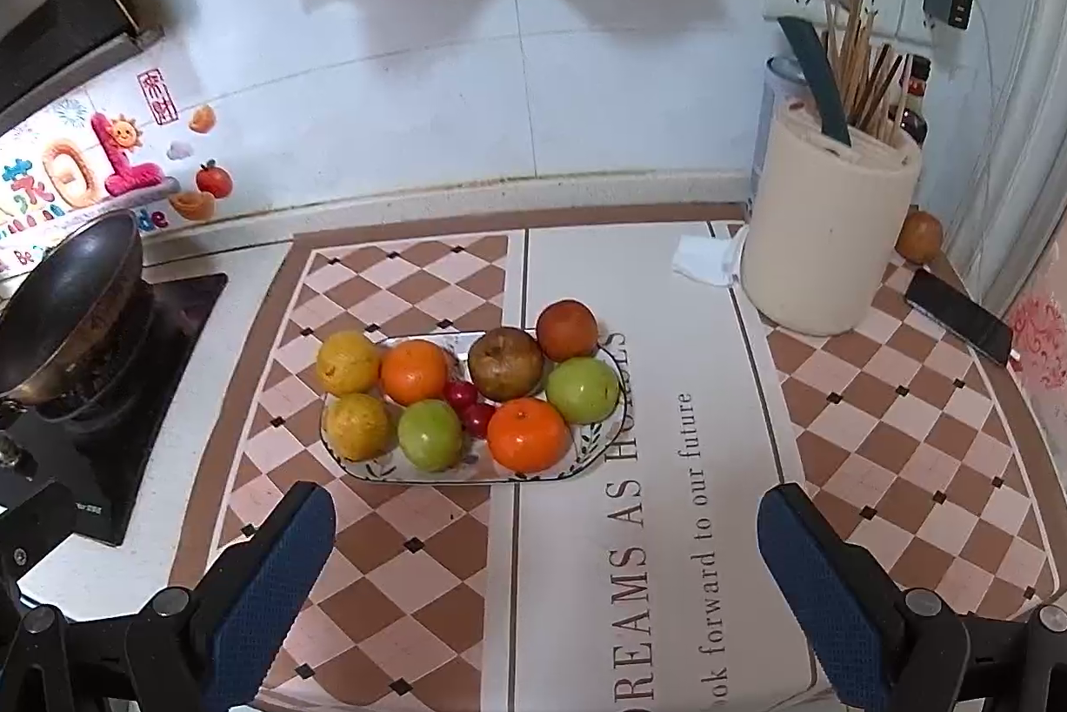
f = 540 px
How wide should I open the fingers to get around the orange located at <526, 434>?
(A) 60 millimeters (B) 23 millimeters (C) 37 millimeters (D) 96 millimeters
A
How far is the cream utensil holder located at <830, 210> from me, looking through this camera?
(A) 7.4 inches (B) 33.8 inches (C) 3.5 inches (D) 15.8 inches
D
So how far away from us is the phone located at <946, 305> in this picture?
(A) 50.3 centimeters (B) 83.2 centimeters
A
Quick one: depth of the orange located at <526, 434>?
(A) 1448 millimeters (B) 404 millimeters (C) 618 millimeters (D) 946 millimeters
B
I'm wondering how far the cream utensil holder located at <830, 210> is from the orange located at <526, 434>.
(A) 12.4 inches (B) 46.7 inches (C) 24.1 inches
A
